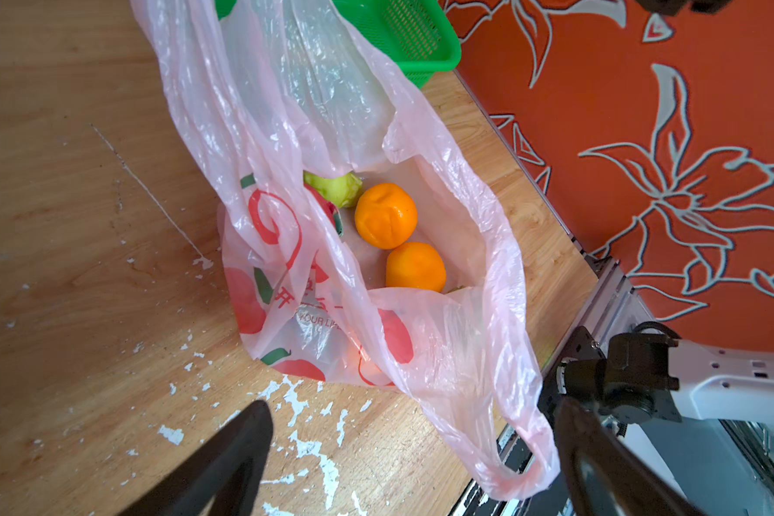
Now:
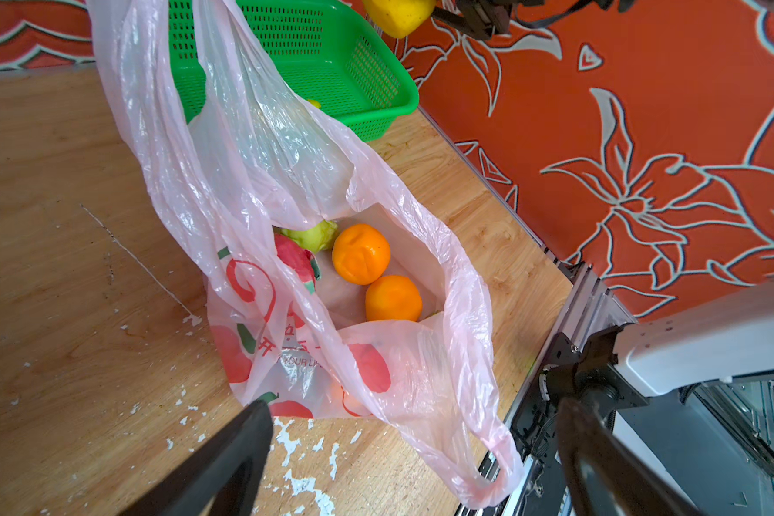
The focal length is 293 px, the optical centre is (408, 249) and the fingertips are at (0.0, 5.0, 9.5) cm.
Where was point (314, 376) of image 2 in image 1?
[330, 338]
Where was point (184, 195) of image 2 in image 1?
[207, 103]
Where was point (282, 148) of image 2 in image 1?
[317, 79]
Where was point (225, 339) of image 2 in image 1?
[239, 284]
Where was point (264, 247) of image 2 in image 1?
[296, 179]
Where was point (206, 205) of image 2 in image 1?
[232, 118]
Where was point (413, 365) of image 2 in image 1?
[437, 339]
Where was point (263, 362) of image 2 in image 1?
[278, 315]
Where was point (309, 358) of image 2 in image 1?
[326, 317]
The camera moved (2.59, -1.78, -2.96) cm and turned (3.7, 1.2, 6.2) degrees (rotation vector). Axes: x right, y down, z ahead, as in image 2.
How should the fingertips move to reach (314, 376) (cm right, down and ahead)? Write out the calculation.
Match in image 1: (330, 338)
Lens distortion: small
Without the rotation = (330, 338) rotated by (-3.7, -1.2, -6.2) degrees = (333, 368)
Parallax in x = 333 − 314 = 19 px
Pixels from centre = 333 − 408 = -75 px
Depth = (focal length × move right − pixels from centre × move ahead) / parallax = (293 × 2.59 − (-75) × (-2.96)) / 19 = (758.87 − 222) / 19 = 536.87 / 19 = 28.3 cm
Right of the camera ≈ -9.2 cm
Down from the camera ≈ 11.5 cm
From the fingertips = (right, down, depth) − fingertips = (-9.2, 11.5, 28.3) − (0.0, 5.0, 9.5) = (-9.2, 6.5, 18.8) cm
Between the fingers? no
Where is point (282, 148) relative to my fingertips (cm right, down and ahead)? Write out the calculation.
Match in image 1: (317, 79)
Lens distortion: small
Without the rotation = (317, 79) rotated by (-3.7, -1.2, -6.2) degrees = (297, 113)
Parallax in y = 113 − 148 = -35 px
Pixels from centre = 113 − 249 = -136 px
Depth = (focal length × move down − pixels from centre × move ahead) / parallax = (293 × (-1.78) − (-136) × (-2.96)) / (-35) = (-521.54 − 402.56) / (-35) = -924.1 / (-35) = 26.4 cm
Right of the camera ≈ -11.4 cm
Down from the camera ≈ -8.5 cm
From the fingertips = (right, down, depth) − fingertips = (-11.4, -8.5, 26.4) − (0.0, 5.0, 9.5) = (-11.4, -13.5, 16.9) cm
Between the fingers? no
